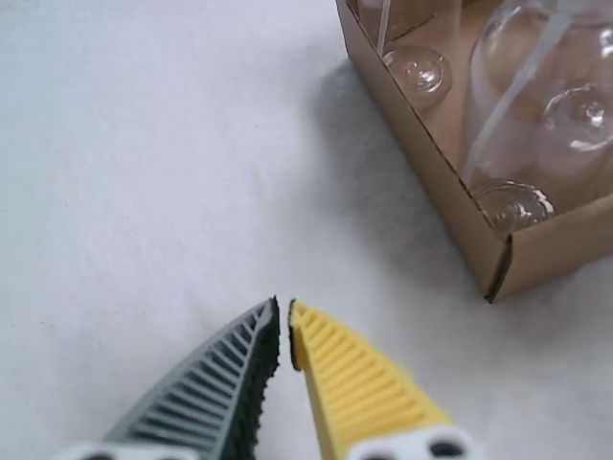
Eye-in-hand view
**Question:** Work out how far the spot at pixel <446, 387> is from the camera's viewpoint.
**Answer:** The spot at pixel <446, 387> sits about 0.164 metres away.

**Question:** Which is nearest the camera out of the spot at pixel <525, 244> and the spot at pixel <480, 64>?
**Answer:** The spot at pixel <525, 244> is closer.

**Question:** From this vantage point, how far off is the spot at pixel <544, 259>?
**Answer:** About 0.144 metres.

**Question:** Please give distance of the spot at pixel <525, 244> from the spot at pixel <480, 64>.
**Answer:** Roughly 0.122 metres in a straight line.

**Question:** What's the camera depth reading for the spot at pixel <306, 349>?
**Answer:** 0.108 metres or so.

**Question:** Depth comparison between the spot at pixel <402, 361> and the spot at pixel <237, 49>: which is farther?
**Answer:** It would be the spot at pixel <237, 49>.

